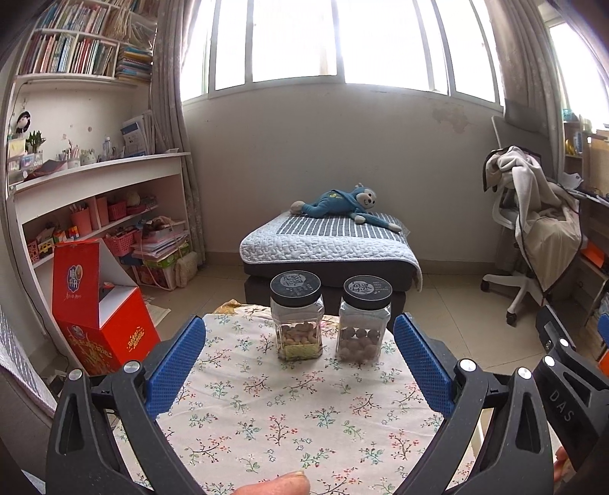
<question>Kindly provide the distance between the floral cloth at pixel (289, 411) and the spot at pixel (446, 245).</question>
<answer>127.6 cm</answer>
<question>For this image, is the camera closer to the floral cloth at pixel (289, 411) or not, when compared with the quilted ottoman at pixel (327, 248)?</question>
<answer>Yes</answer>
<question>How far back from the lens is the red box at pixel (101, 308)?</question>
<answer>53.1 cm</answer>
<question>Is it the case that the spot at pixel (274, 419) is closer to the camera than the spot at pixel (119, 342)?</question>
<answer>Yes</answer>
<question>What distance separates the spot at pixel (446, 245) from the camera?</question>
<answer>119.6 cm</answer>
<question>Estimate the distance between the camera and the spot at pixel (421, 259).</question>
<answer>125.6 cm</answer>
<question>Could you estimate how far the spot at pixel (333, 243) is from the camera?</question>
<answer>71.0 cm</answer>
